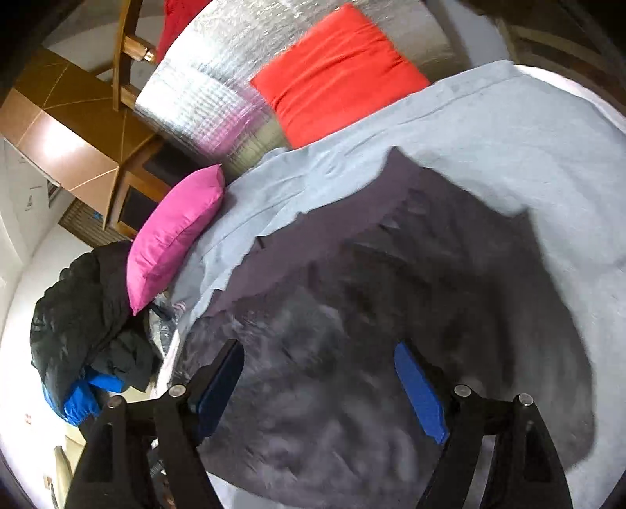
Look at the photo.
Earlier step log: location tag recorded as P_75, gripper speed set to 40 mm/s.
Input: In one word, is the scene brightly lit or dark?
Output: Bright
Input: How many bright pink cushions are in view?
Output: There is one bright pink cushion.
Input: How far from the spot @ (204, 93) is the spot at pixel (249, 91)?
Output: 0.163 meters
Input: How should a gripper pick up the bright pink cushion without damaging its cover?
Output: Pinch a soft edge or corner gently and lift it slowly so the fabric doesn't tear.
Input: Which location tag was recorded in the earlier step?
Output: The recorded location tag was P_75.
